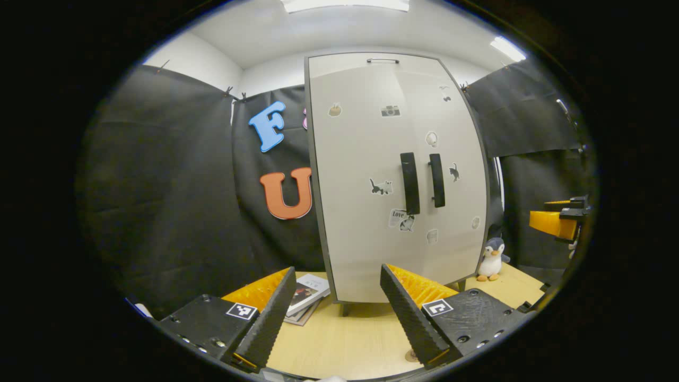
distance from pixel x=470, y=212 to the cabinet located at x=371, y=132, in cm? 36
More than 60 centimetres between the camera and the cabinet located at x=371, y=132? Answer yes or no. no
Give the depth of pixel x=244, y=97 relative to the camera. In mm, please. 845
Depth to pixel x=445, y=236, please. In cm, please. 37
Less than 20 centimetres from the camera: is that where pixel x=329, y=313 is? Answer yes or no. no
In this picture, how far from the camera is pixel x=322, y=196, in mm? 411
